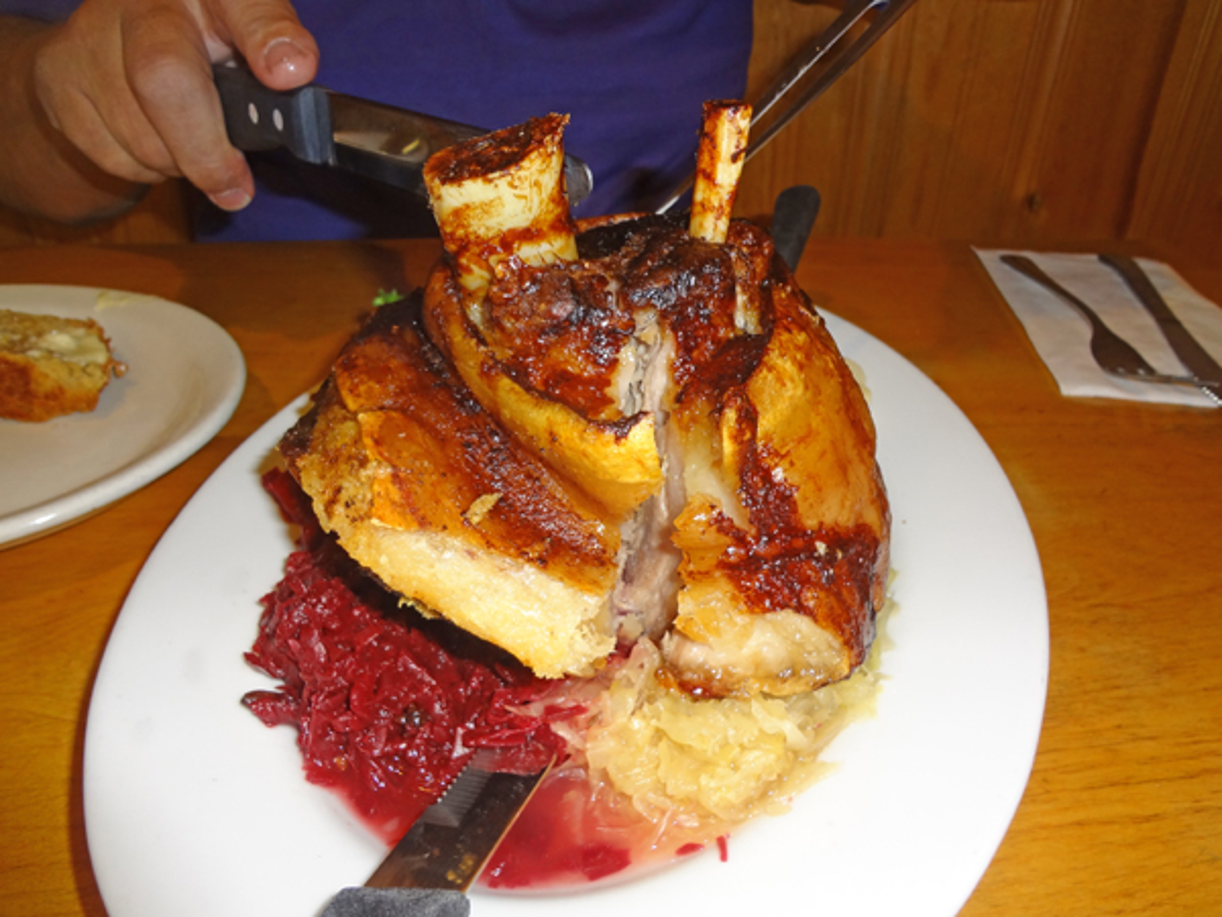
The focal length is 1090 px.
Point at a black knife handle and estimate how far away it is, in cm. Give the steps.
Pixel: (275, 117)
Endpoints: (212, 76), (335, 145)
Size in pixels = √((335 - 212)² + (145 - 76)²) = 141 px
Actual size ≈ 6.2 cm
Depth = focal length × actual size / size in pixels = 1090 × 6.2 / 141 = 47.9 cm
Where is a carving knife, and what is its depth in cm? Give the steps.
Pixel: (347, 133)
Endpoints: (220, 104), (591, 186)
Size in pixels = √((591 - 220)² + (186 - 104)²) = 380 px
Actual size ≈ 15.6 cm
Depth = focal length × actual size / size in pixels = 1090 × 15.6 / 380 = 44.7 cm
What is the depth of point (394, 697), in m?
0.40
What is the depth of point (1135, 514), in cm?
47.0
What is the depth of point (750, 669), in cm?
34.5
